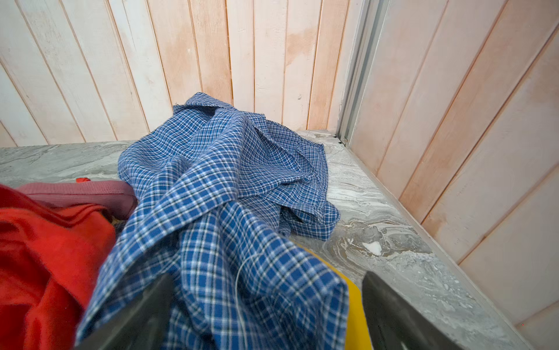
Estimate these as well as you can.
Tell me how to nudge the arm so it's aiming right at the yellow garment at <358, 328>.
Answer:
66mm right, 66mm down.
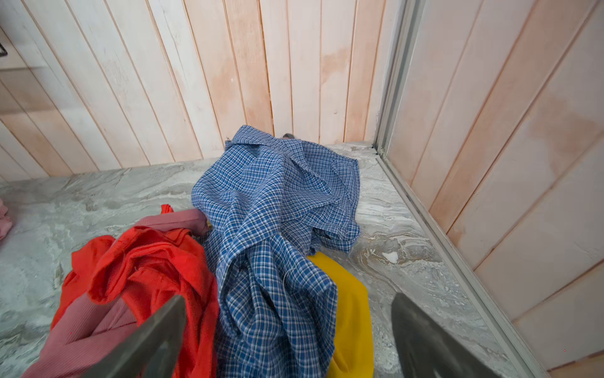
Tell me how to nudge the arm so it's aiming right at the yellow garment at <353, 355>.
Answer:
65mm right, 138mm down.
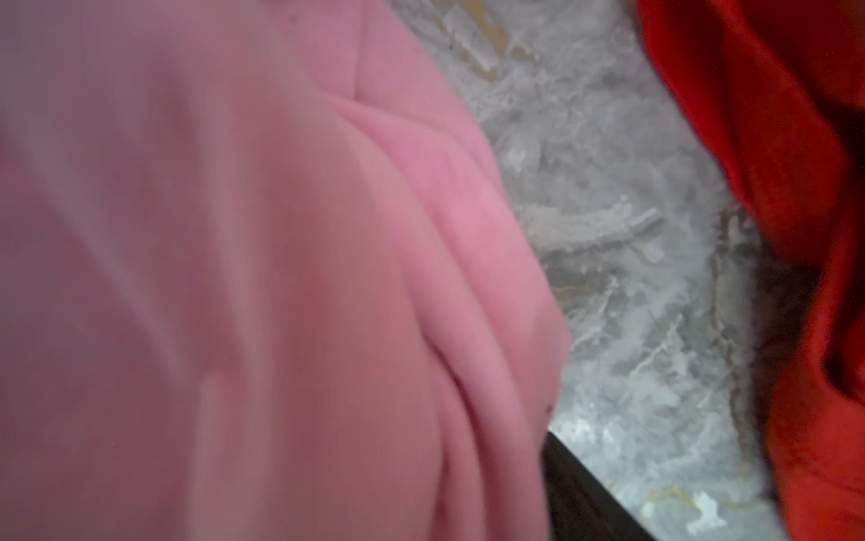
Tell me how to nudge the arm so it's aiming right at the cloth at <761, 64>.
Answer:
74mm right, 97mm up.
